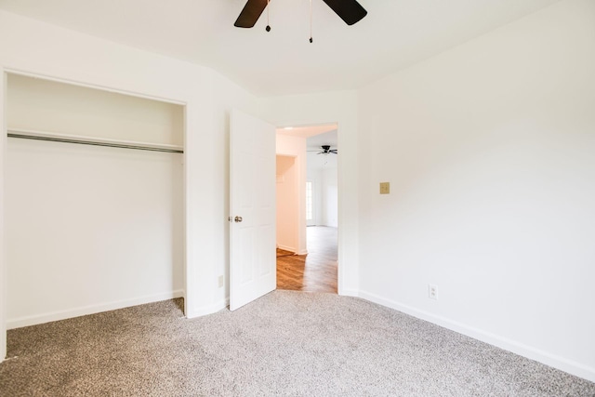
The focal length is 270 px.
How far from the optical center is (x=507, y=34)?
76.7 inches

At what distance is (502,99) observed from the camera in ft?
6.51

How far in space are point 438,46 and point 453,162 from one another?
38.3 inches

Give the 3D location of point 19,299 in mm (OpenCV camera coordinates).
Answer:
(-2372, 863, 2275)

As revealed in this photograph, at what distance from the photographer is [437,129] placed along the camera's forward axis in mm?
2375

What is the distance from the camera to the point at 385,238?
110 inches

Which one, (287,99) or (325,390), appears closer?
(325,390)

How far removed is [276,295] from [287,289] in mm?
240

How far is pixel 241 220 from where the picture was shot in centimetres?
273

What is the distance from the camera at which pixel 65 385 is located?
5.18 ft

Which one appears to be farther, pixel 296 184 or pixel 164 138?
pixel 296 184

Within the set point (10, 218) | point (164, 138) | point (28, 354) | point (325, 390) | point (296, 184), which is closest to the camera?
point (325, 390)

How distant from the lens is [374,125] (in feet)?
9.48

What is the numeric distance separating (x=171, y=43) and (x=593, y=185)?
3.12 metres

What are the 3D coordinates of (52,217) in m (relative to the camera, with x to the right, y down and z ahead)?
(-2.20, 0.17, 2.40)

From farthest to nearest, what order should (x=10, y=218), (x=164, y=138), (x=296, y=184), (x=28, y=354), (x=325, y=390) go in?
(x=296, y=184), (x=164, y=138), (x=10, y=218), (x=28, y=354), (x=325, y=390)

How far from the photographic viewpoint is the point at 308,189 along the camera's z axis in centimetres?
1112

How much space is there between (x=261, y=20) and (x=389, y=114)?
60.3 inches

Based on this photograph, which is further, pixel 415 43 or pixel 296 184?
pixel 296 184

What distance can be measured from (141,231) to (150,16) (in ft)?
6.53

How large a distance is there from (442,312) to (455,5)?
235 cm

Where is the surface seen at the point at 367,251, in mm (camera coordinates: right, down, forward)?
(779, 588, 2963)

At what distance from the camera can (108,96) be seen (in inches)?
104
